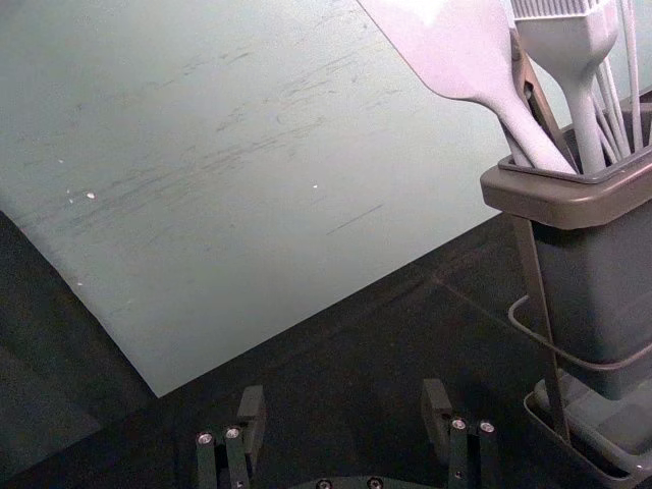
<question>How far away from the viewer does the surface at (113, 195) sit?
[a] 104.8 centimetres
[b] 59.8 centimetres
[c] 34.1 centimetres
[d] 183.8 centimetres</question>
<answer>[b]</answer>
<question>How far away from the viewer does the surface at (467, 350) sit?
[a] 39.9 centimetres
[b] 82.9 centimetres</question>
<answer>[a]</answer>
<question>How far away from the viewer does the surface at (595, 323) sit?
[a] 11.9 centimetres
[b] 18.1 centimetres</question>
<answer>[b]</answer>
